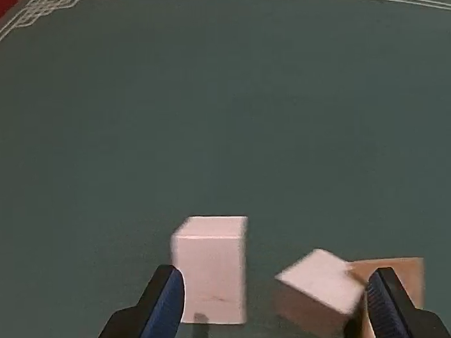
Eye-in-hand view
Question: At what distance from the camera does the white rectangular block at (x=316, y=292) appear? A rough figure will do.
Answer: 14 cm

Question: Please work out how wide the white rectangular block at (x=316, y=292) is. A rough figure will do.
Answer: 3 cm

